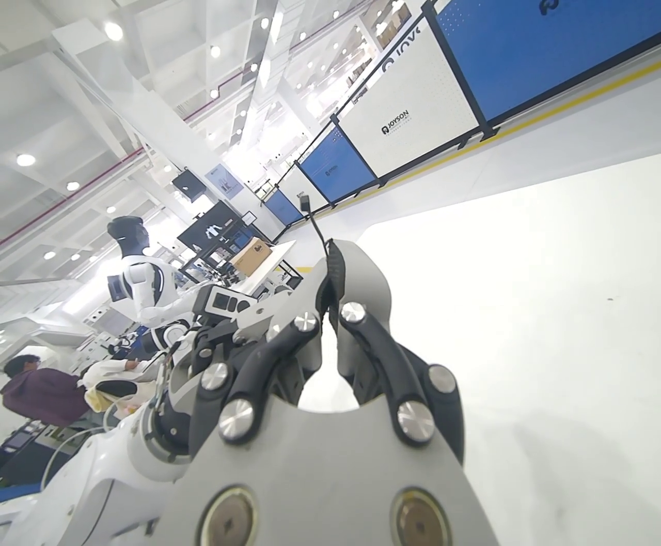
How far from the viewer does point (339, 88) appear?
193.62 inches

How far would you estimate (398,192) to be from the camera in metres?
2.51

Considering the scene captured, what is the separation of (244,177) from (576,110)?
5365 mm

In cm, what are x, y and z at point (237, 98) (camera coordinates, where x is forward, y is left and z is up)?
(503.3, 211.0, 354.0)

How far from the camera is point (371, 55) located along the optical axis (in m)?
4.78

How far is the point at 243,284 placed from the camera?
169.9 centimetres

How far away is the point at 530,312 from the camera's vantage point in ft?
0.83

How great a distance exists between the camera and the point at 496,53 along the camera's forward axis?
1626mm

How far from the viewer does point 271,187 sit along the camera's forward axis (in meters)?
5.00

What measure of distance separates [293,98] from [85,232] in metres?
5.20

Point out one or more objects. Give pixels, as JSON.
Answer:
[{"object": "thin black zip tie", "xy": [317, 228]}]

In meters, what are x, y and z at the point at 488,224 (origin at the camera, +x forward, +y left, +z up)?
(0.389, -0.258, 0.060)

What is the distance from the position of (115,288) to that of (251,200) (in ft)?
13.71

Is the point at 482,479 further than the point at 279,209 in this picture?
No

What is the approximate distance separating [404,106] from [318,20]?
14.380 ft

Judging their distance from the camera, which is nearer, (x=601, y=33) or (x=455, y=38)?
(x=601, y=33)

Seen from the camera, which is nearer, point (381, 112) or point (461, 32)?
point (461, 32)

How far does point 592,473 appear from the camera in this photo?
0.15m
